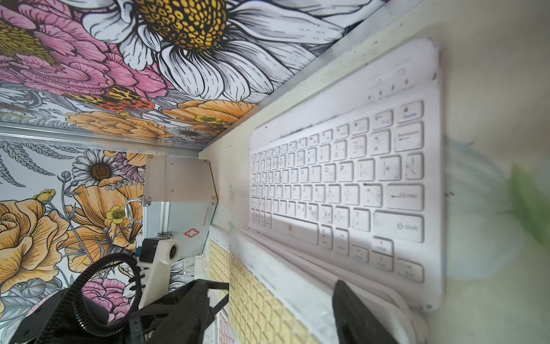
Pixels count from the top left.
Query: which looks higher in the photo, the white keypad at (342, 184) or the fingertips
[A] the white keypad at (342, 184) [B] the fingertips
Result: [A] the white keypad at (342, 184)
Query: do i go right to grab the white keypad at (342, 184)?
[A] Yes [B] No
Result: [A] Yes
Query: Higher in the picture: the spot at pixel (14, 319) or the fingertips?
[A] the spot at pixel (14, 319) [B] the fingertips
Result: [B] the fingertips
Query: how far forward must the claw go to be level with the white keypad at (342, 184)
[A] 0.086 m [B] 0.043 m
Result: [A] 0.086 m
